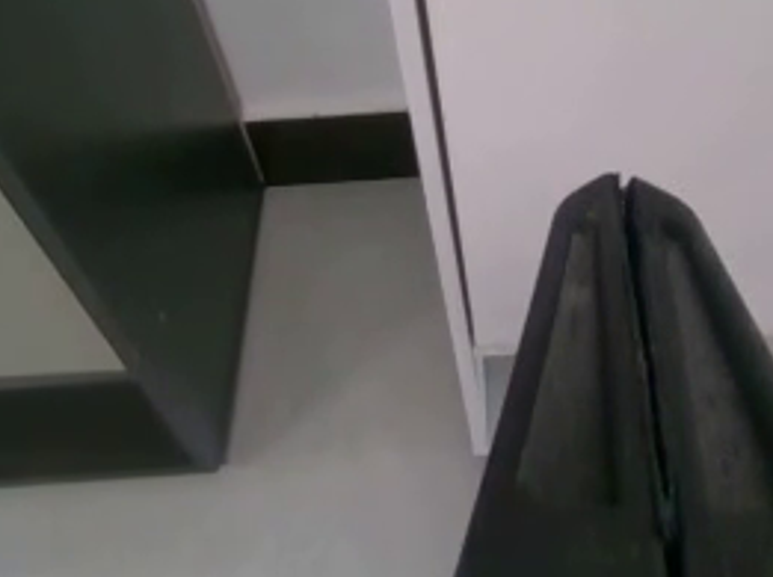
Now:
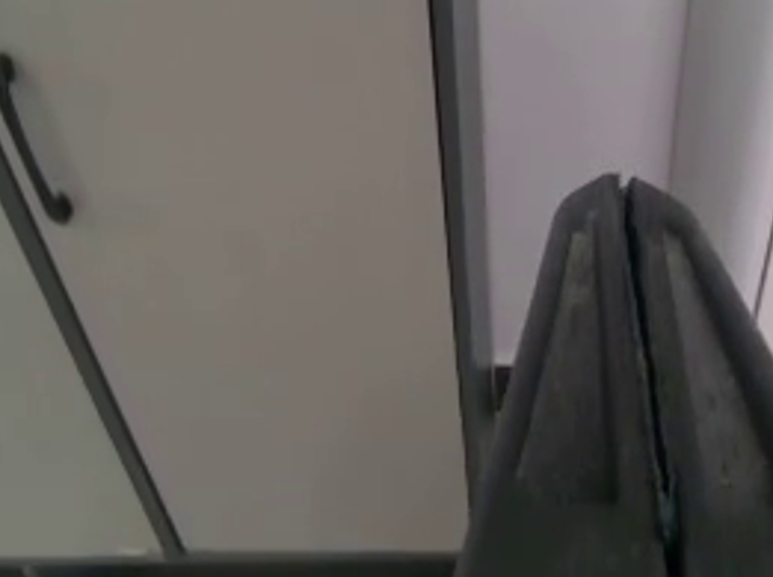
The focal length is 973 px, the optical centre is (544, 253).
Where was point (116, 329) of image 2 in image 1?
out of view
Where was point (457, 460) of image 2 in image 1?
[24, 234]
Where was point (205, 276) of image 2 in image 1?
out of view
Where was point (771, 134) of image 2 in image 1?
out of view
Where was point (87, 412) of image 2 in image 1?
out of view
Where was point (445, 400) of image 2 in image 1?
out of view
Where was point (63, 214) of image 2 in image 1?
out of view
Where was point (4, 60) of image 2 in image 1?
out of view
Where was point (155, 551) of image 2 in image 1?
out of view
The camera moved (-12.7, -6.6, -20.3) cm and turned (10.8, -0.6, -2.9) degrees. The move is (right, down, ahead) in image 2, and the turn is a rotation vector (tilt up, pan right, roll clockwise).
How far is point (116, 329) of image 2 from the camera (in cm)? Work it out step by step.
In image 1: out of view, so can't triangulate
Estimated depth ≈ 45.3 cm
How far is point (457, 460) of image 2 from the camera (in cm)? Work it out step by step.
In image 1: (24, 234)
Lens distortion: small
With the camera's turn undone = (24, 234) rotated by (-10.8, 0.6, 2.9) degrees = (28, 392)
Shift in x = 28 - 457 = -429 px
Pixels from centre = 28 - 544 = -516 px
Depth = (focal length * move right - pixels from centre * move ahead) / shift = (973 * (-12.7) - (-516) * (-20.3)) / (-429) = (-12357.1 - 10474.8) / (-429) = -22831.9 / (-429) = 53.2 cm
